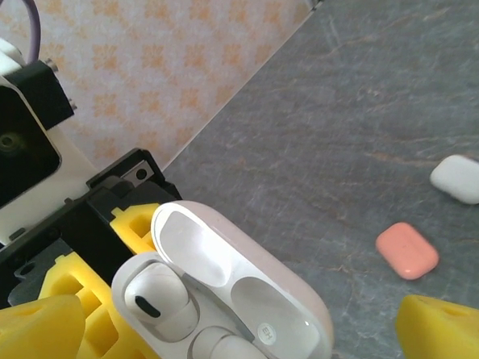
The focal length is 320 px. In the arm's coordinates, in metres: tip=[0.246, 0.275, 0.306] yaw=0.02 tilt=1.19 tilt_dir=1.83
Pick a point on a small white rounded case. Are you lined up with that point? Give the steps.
Small white rounded case: at (245, 292)
Spot straight below the gripper: (239, 309)
Error right in the image ≈ 0.008 m
Error up in the image ≈ 0.000 m
Image right, in the arm's axes = (cos(yaw), sin(yaw)) = (cos(0.02), sin(0.02)) = (1.000, 0.020)
Image up, in the arm's axes = (-sin(yaw), cos(yaw)) = (-0.020, 1.000)
Move = error right × image right + error up × image up = 0.008 × (1.000, 0.020) + 0.000 × (-0.020, 1.000) = (0.008, 0.000) m
Target = tip + move = (0.246, 0.275) + (0.008, 0.000) = (0.254, 0.275) m
Length of the move = √(0.008² + 0.000²) = 0.008 m
Lined up (within 0.02 m)? 0.008 < 0.02, so yes
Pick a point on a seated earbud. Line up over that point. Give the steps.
Seated earbud: at (157, 298)
Spot straight below the gripper: (239, 309)
Error right in the image ≈ -0.012 m
Error up in the image ≈ -0.002 m
Image right, in the arm's axes = (cos(yaw), sin(yaw)) = (cos(0.02), sin(0.02)) = (1.000, 0.020)
Image up, in the arm's axes = (-sin(yaw), cos(yaw)) = (-0.020, 1.000)
Move = error right × image right + error up × image up = -0.012 × (1.000, 0.020) + (-0.002) × (-0.020, 1.000) = (-0.012, -0.002) m
Target = tip + move = (0.246, 0.275) + (-0.012, -0.002) = (0.234, 0.273) m
Length of the move = √((-0.012)² + (-0.002)²) = 0.012 m
Lined up already (within 0.02 m)? 0.012 < 0.02, so yes
